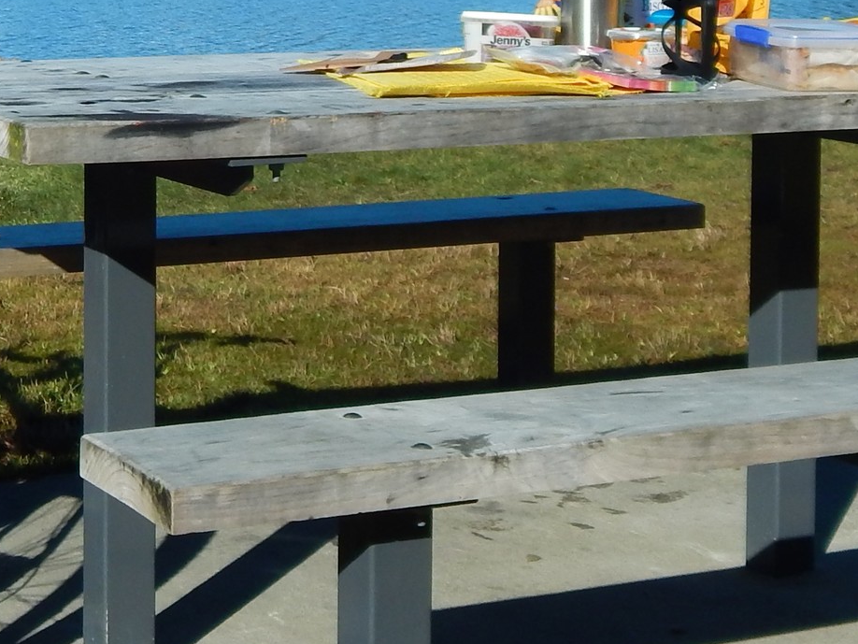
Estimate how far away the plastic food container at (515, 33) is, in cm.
437.1
